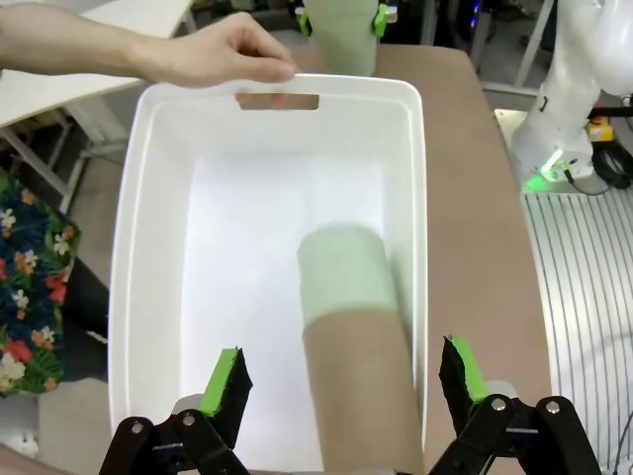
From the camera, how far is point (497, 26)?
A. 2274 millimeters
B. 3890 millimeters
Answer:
A.
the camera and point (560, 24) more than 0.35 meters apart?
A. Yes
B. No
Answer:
A.
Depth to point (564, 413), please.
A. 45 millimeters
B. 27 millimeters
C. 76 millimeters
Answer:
C.
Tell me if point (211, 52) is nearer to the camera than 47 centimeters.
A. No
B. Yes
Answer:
B.
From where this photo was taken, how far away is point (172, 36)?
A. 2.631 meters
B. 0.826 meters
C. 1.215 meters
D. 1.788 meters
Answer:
B.
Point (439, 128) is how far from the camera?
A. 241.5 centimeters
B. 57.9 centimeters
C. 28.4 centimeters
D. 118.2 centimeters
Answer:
B.
